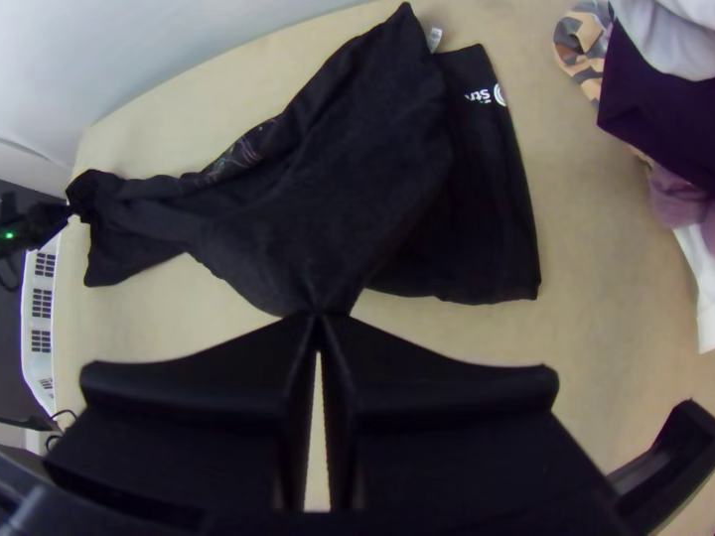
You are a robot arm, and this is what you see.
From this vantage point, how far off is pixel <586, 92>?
Approximately 210 mm.
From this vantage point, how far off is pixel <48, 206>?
Approximately 374 mm.
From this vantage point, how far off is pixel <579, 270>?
Approximately 216 mm.
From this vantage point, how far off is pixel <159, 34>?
Approximately 363 mm.
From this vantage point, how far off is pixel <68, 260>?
Approximately 537 mm.
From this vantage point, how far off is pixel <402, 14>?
Approximately 257 mm.
